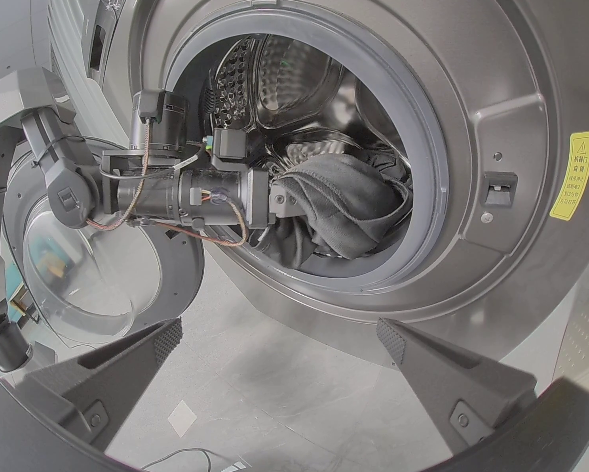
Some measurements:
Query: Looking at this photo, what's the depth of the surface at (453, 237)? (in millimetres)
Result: 134 millimetres.
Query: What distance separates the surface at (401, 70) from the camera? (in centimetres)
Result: 8.0 centimetres or so.
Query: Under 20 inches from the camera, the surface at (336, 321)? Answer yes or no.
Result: Yes.
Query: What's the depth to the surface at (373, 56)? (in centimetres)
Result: 8.2 centimetres from the camera.
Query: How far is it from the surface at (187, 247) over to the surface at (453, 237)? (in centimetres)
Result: approx 37.2 centimetres
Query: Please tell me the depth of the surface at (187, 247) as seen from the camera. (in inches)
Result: Estimated at 13.3 inches.
